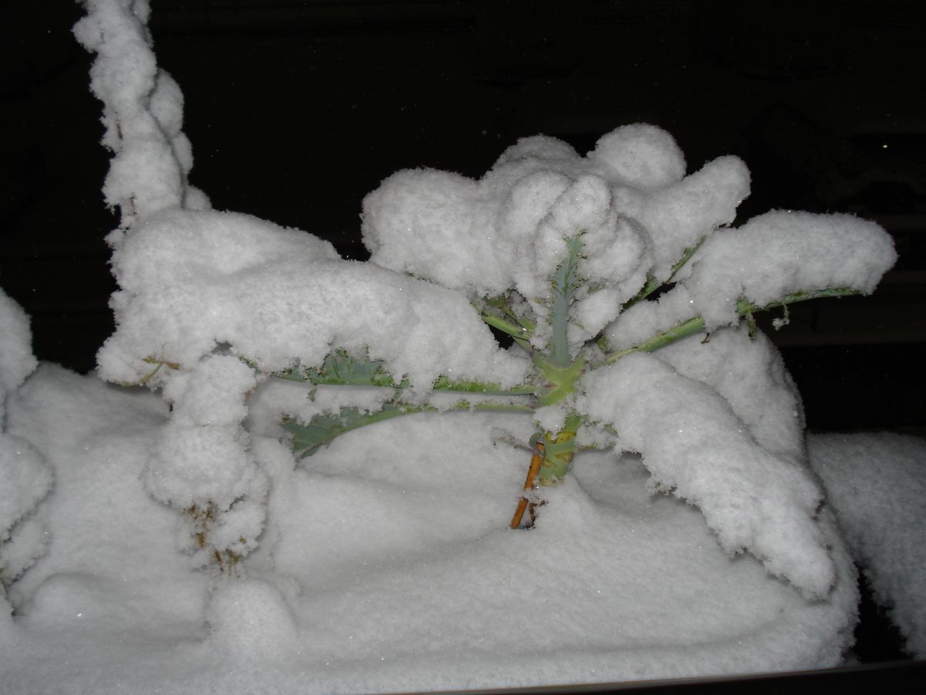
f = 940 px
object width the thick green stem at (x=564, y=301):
1.4 centimetres
